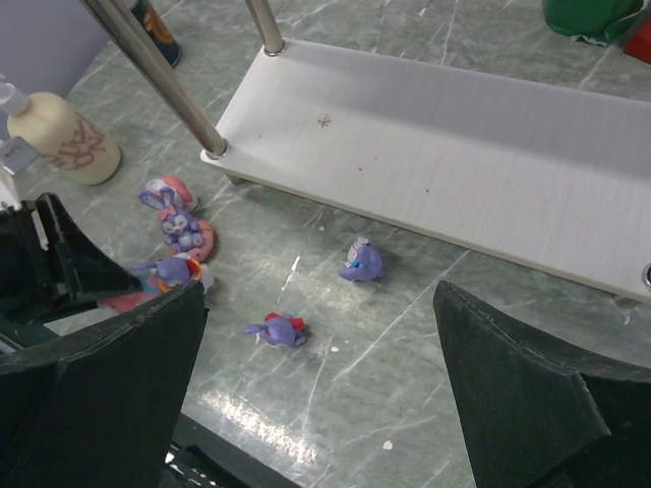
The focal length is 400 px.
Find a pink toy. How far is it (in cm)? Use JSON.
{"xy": [186, 200], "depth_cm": 49.5}
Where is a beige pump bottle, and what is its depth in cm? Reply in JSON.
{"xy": [44, 119], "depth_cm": 47.4}
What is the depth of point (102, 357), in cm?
8.5
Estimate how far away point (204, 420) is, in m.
0.43
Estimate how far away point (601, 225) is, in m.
0.36
